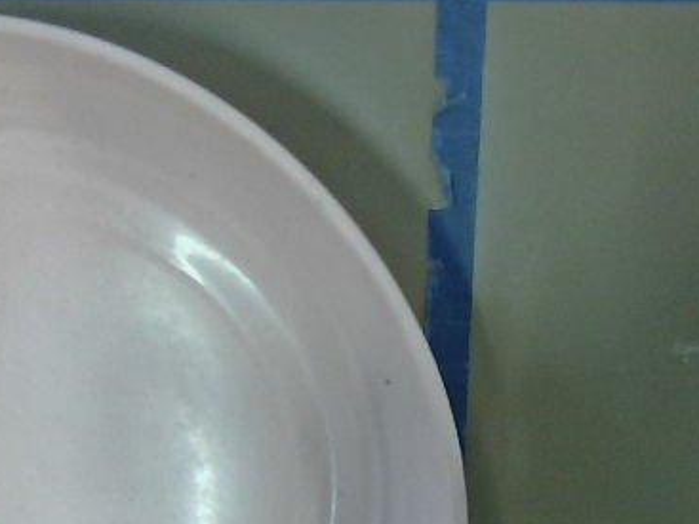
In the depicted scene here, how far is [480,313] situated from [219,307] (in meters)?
0.06

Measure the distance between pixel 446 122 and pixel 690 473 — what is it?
9.2 cm

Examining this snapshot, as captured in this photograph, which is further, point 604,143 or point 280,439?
point 280,439

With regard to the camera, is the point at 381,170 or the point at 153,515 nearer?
the point at 381,170

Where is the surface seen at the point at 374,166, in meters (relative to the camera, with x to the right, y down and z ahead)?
(0.005, -0.020, 0.186)

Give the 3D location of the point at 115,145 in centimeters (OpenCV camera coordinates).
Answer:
(-4.8, -2.4, 18.6)

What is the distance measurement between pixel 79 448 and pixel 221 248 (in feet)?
0.20

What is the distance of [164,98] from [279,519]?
0.10 metres

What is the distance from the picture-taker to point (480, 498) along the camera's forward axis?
0.642 feet

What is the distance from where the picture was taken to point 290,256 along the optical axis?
18.5 centimetres

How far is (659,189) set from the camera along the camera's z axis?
177mm

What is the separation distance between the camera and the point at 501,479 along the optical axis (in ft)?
0.64

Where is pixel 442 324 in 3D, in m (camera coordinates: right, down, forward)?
(0.020, 0.014, 0.190)

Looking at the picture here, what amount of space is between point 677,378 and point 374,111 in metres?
0.09

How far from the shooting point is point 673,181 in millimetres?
177

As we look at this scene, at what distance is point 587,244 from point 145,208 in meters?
0.09

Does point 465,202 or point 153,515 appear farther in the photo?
point 153,515

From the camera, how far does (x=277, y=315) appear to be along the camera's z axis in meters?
0.19

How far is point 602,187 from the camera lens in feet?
0.59

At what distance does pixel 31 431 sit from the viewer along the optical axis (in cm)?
20.6

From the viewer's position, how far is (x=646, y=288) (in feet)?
0.59
